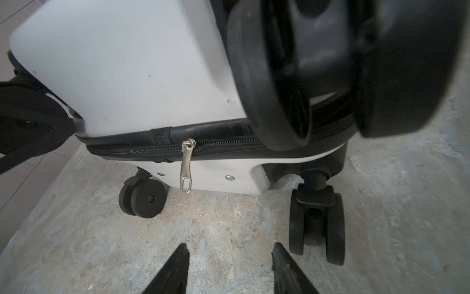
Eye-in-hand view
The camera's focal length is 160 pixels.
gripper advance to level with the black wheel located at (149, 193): 15 centimetres
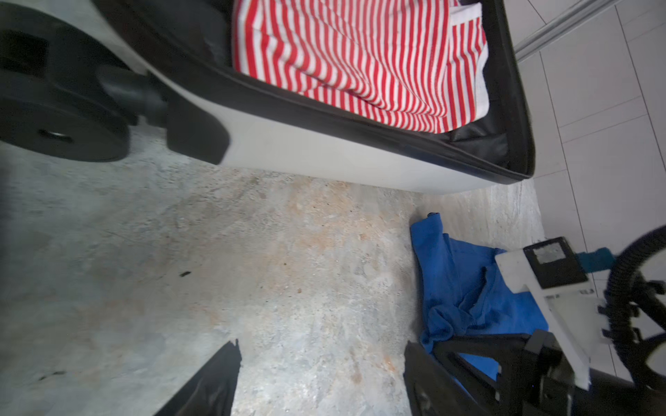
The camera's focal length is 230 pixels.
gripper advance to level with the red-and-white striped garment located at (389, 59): 22 centimetres
